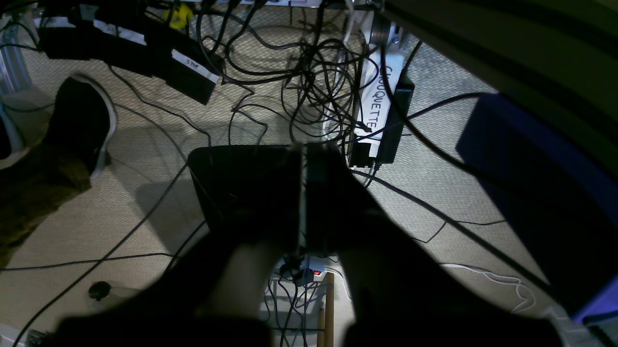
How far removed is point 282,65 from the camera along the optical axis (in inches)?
23.90

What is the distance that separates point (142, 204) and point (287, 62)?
2.202 feet

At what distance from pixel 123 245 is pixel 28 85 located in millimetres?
591

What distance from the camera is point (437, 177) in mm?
826

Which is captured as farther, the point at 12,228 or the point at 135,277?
the point at 135,277

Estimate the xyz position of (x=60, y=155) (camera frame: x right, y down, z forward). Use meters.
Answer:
(-0.582, -0.046, 0.593)

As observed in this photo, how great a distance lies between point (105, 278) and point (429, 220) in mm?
1292

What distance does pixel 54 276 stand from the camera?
1010 millimetres

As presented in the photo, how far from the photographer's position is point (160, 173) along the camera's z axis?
79.1cm

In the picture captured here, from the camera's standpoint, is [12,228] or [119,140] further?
[119,140]

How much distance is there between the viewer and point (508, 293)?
116.2 cm

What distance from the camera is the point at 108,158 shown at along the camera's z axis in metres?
0.76

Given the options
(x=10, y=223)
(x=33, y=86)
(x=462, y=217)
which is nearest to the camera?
(x=10, y=223)

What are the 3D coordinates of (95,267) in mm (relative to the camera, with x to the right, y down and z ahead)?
(-862, 360, 1023)

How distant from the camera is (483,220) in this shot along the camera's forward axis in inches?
36.27

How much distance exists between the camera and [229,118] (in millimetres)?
687

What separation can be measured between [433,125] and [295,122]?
0.37 meters

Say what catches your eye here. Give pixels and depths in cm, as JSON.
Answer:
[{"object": "black-and-white shoe", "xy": [85, 120], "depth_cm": 61.7}]
